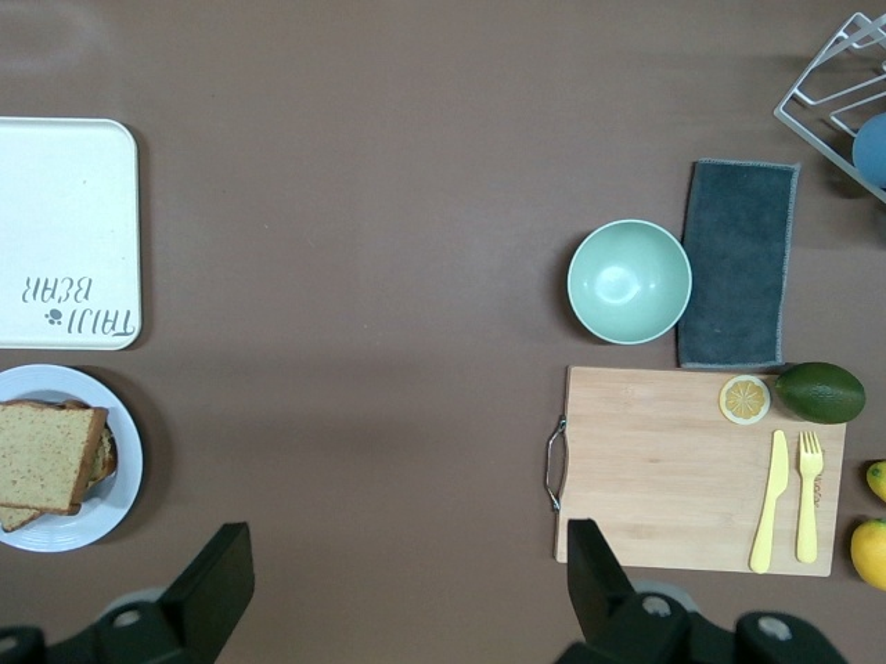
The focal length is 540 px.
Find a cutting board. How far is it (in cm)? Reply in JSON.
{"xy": [669, 476], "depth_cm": 62.6}
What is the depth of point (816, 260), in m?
0.615
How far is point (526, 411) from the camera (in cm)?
63.3
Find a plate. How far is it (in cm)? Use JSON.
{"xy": [50, 383], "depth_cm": 61.0}
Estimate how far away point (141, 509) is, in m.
0.651
